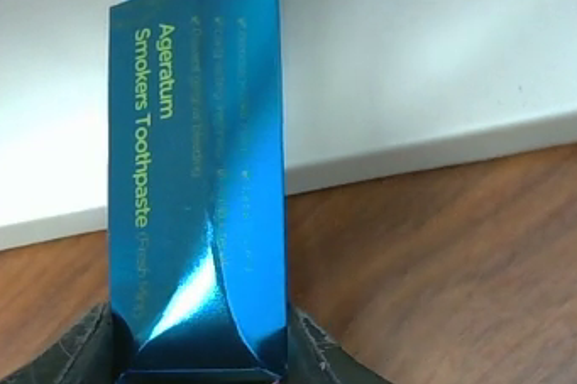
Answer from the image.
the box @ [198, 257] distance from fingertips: 0.021 m
